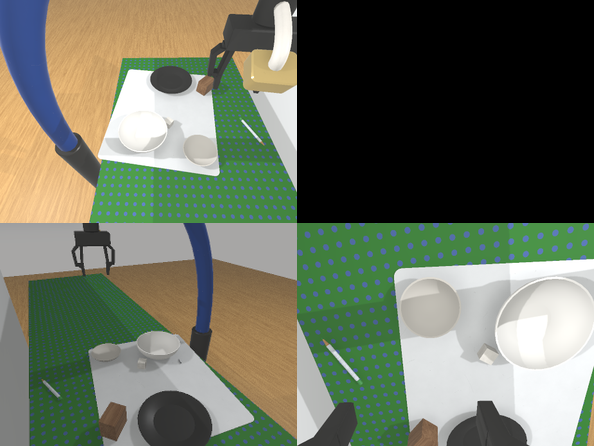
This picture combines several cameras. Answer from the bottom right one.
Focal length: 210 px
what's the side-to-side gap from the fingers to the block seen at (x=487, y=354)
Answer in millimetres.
114 millimetres to the right.

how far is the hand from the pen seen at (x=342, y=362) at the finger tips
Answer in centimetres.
~36.9 centimetres.

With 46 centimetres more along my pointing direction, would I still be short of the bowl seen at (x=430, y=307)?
No.

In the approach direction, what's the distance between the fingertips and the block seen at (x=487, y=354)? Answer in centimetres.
~27.4 centimetres.

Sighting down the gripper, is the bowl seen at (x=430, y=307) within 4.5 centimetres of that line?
Yes.

